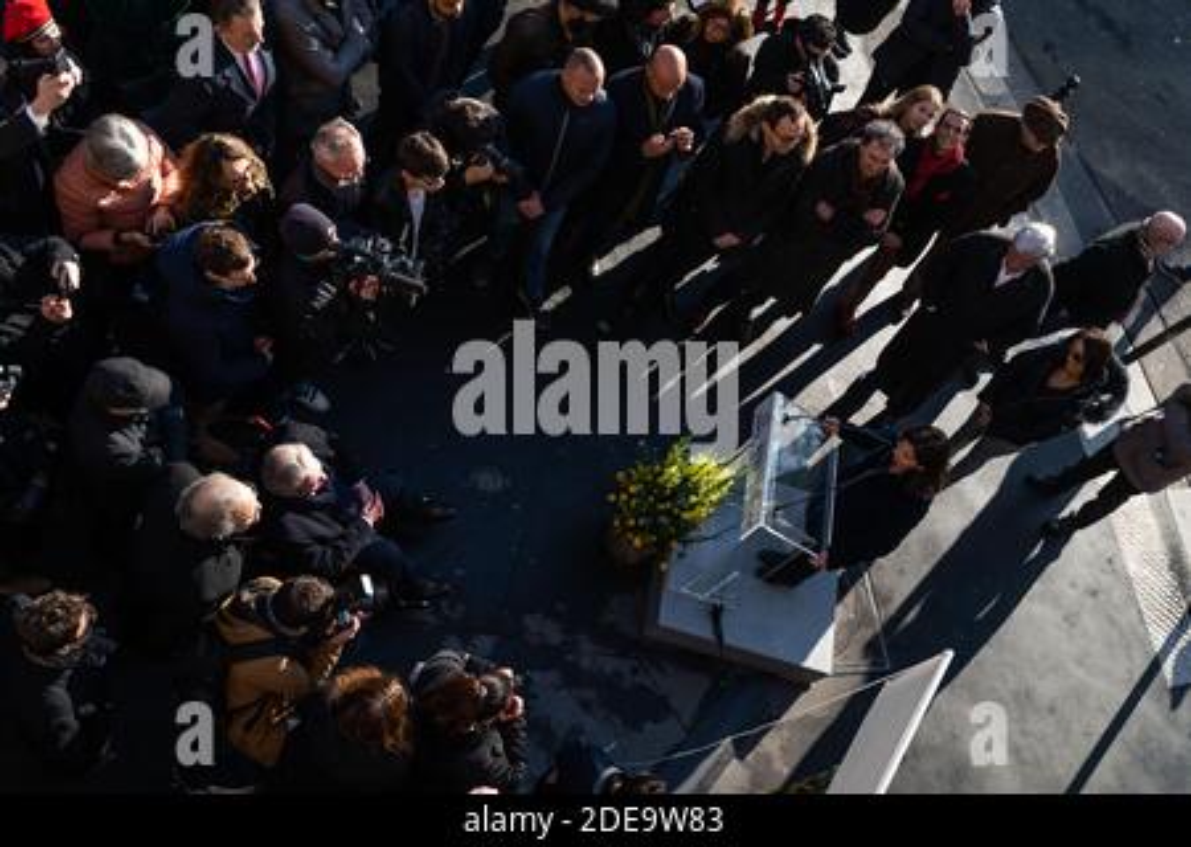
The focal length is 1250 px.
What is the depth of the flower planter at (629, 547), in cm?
727.0
